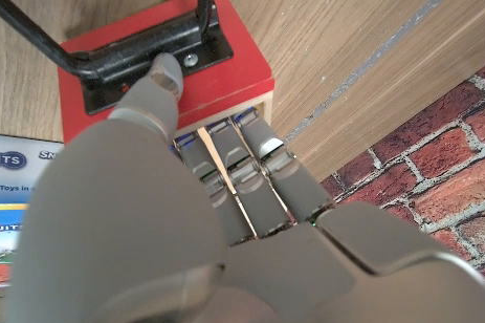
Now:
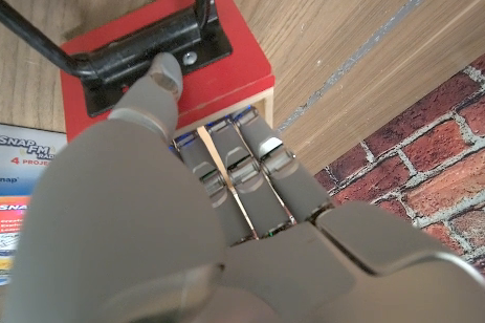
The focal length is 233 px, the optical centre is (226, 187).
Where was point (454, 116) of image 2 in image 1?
[460, 124]
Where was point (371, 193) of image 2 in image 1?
[378, 199]
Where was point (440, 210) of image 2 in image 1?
[447, 216]
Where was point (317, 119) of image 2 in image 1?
[324, 128]
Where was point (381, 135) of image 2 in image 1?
[388, 143]
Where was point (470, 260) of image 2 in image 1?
[478, 266]
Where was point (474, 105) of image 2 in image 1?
[479, 113]
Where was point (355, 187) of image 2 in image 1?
[363, 193]
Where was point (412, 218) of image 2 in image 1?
[419, 224]
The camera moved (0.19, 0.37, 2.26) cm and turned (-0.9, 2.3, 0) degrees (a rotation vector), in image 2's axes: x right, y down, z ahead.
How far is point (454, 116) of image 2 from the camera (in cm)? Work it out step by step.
Match in image 1: (460, 124)
Lens distortion: small, but non-square pixels can throw off triangulation
Estimated depth: about 40.6 cm
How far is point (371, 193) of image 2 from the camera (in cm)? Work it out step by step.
Match in image 1: (378, 199)
Lens distortion: small
With the camera's turn undone = (378, 199) rotated by (0.9, -2.3, 0) degrees = (365, 195)
Shift in x = 365 - 371 = -6 px, too small to triangulate
Estimated depth: about 49.6 cm
